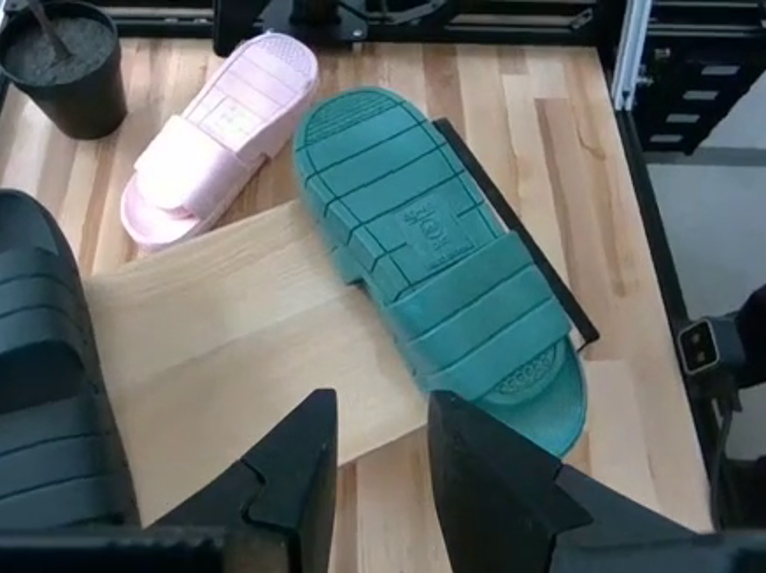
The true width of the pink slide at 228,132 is 91 mm.
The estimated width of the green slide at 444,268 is 95 mm.
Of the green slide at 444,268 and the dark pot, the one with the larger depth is the dark pot.
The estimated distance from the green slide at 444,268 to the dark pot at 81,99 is 441 mm.
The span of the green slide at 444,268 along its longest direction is 289 mm.
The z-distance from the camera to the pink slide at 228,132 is 567 mm.
